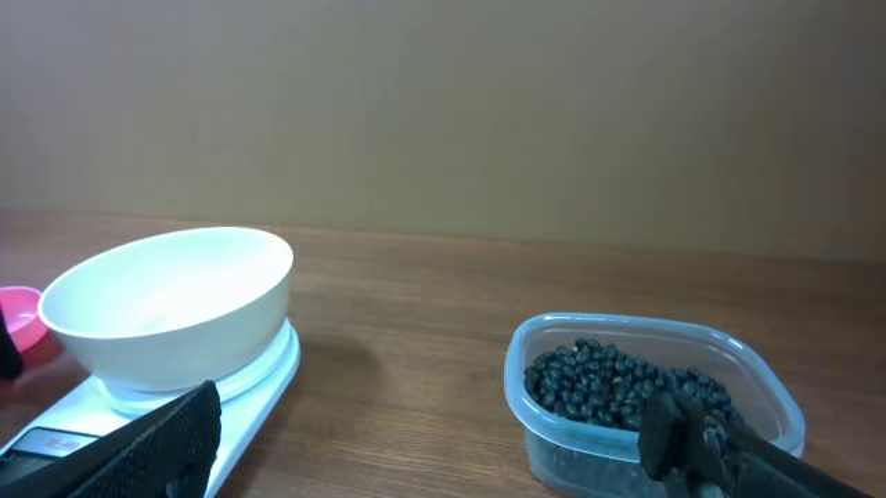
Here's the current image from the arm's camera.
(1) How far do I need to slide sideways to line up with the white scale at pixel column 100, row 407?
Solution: 242 millimetres left
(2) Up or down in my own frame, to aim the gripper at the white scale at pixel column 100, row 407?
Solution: down
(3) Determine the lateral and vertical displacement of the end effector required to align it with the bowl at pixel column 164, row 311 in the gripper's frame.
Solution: 240 millimetres left and 140 millimetres down
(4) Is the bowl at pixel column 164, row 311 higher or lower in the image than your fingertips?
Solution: higher
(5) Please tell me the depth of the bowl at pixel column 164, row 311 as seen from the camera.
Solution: 387 millimetres
